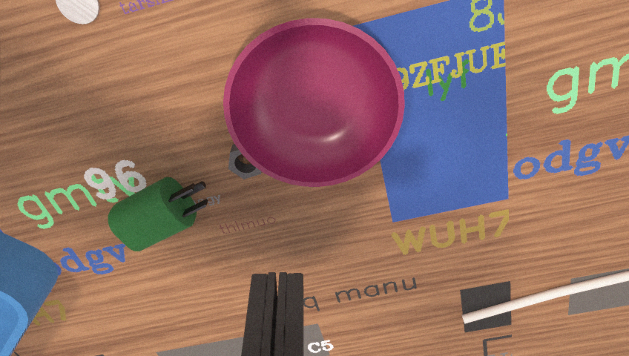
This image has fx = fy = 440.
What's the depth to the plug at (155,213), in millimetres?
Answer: Approximately 252 mm.
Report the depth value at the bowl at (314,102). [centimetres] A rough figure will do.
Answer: Approximately 24 cm.
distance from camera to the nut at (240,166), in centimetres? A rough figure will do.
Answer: Approximately 26 cm.
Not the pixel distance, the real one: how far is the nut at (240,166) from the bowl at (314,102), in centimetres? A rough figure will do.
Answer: Approximately 6 cm.
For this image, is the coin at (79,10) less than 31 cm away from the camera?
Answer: Yes.
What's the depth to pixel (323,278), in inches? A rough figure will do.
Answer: Approximately 13 in.
